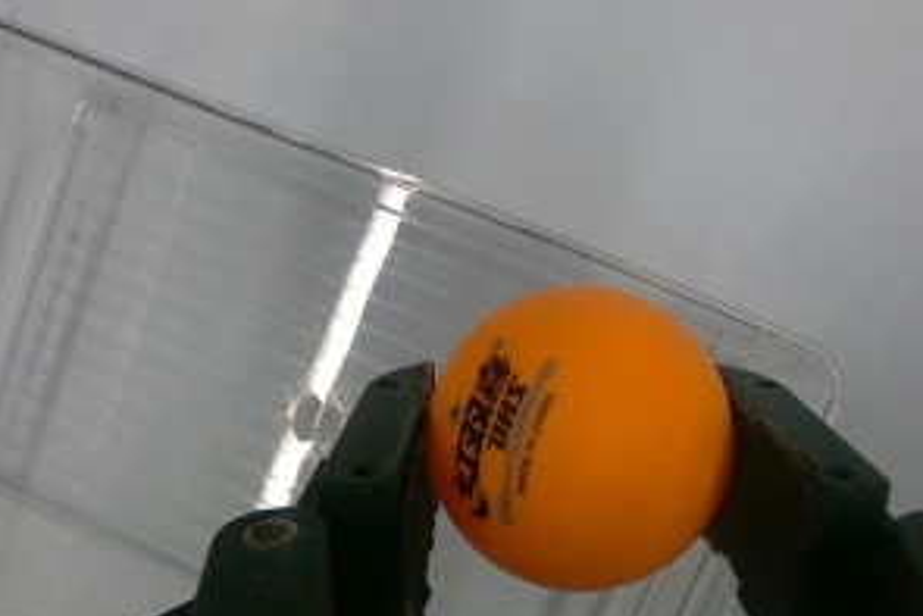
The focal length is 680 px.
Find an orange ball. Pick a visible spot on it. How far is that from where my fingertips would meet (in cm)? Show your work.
Where the fingertips would meet: pixel (568, 420), depth ≈ 11.4 cm
Orange ball: pixel (580, 411), depth ≈ 7.4 cm
Ahead = object depth − fingertip depth = 7.4 − 11.4 = -4.0 cm
Right of the fingertips ≈ -0.2 cm
Down from the fingertips ≈ -0.4 cm
Straight-line distance = √(ahead² + right² + down²) = √((-4.0)² + (-0.2)² + (-0.4)²) = 4.0 cm
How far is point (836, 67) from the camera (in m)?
0.210
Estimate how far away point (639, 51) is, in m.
0.219
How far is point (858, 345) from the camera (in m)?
0.215
